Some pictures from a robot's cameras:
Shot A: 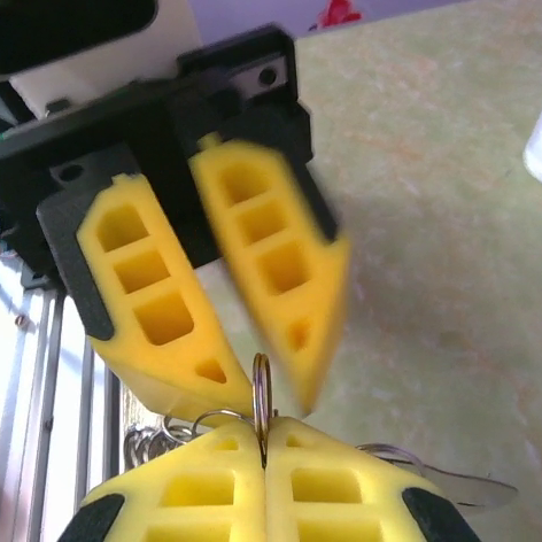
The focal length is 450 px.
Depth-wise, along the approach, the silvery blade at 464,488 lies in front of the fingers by 4.6 in.
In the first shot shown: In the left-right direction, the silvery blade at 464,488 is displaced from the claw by 4.9 in to the right.
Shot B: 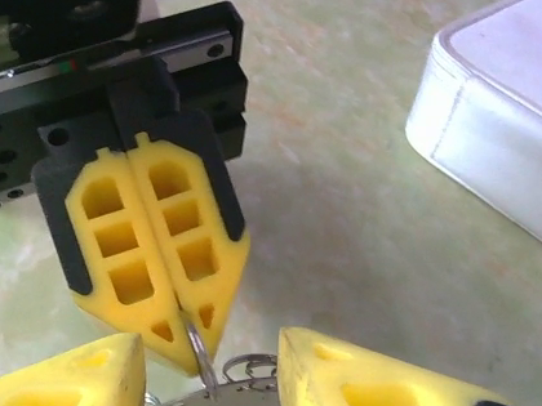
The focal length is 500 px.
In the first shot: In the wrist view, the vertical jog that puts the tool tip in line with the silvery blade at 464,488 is 6.3 in down.
